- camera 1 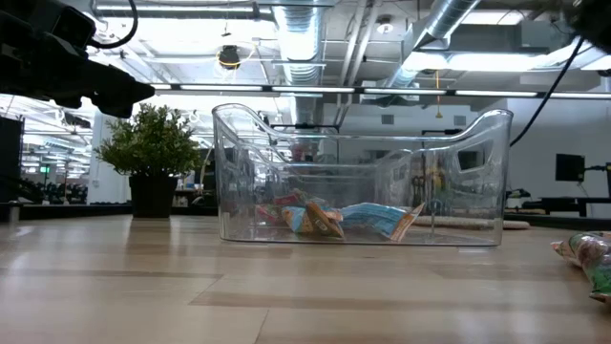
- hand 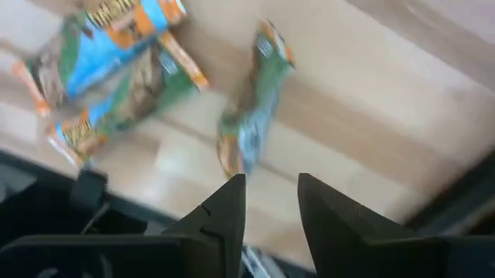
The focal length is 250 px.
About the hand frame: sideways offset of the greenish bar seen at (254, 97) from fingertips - 0.7cm left.
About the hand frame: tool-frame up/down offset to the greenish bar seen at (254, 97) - 2.3cm up.
